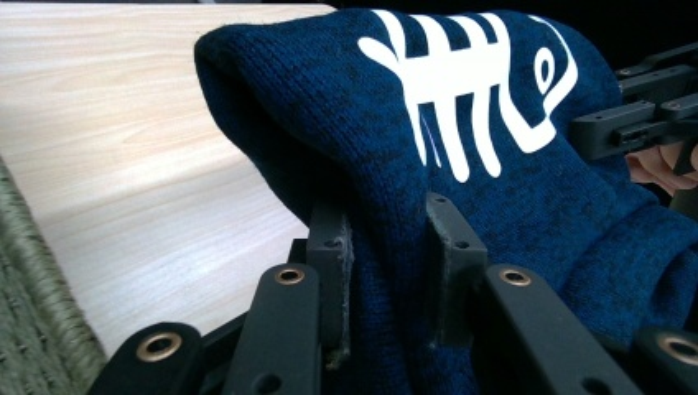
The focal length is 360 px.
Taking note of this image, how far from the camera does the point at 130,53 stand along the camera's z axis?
1.118 feet

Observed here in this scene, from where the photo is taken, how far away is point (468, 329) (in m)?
0.078

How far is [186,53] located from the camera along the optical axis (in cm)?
37.5

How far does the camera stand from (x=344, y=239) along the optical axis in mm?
79

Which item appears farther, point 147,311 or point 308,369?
point 147,311

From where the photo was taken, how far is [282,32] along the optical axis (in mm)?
82

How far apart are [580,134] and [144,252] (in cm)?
27.4

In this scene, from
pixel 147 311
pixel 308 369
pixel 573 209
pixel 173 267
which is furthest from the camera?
pixel 173 267

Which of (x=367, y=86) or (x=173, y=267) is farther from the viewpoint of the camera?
(x=173, y=267)

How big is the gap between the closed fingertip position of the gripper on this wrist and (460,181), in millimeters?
34

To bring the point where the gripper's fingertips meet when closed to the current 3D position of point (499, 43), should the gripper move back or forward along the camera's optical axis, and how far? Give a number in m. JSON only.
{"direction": "forward", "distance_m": 0.028}

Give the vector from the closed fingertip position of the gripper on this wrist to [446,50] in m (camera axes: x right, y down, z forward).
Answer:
(0.023, -0.057, 0.005)

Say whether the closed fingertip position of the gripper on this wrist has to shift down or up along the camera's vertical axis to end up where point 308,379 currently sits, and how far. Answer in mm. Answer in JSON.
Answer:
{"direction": "down", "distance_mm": 17}

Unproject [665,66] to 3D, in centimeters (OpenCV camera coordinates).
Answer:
(19.8, -8.2, 22.1)

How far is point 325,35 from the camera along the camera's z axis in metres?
0.087

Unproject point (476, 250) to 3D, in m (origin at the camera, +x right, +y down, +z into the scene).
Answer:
(0.026, 0.011, 0.073)

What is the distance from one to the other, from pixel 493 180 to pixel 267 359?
0.379 feet

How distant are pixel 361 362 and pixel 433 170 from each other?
2.37 inches

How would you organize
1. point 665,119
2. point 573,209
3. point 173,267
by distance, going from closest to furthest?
1. point 573,209
2. point 665,119
3. point 173,267

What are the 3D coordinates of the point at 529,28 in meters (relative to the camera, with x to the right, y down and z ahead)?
(0.081, -0.076, 0.160)

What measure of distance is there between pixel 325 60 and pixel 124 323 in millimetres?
212

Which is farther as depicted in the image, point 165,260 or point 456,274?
point 165,260

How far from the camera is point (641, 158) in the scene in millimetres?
248

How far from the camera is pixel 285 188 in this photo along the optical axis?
10.9cm

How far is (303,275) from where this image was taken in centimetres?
7.0

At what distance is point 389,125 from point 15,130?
29.8 centimetres

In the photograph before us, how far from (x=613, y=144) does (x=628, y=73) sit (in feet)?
0.237
